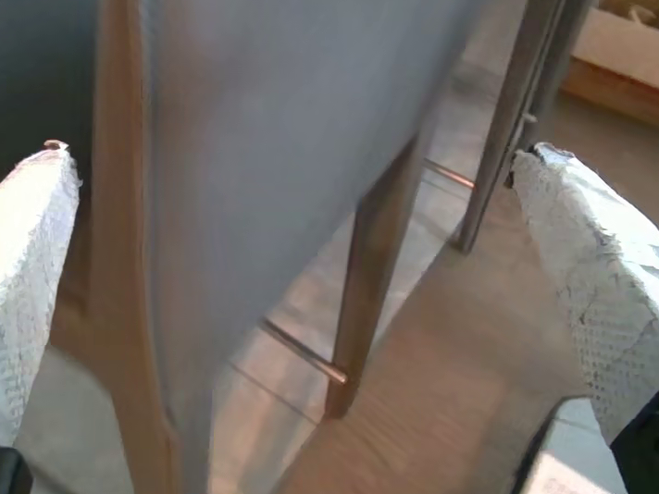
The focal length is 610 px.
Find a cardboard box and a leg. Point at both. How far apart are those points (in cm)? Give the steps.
Cardboard box: at (632, 70), depth ~ 139.1 cm
Leg: at (385, 206), depth ~ 55.7 cm
Difference in the image plane ~ 82.4 cm
Depth difference = 139.1 - 55.7 = 83.4 cm
Distance = sqrt(difference in the image plane**2 + depth difference**2) = sqrt(82.4**2 + 83.4**2) = 117.2 cm
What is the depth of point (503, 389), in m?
0.945
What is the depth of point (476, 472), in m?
0.839
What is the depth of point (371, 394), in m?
0.920
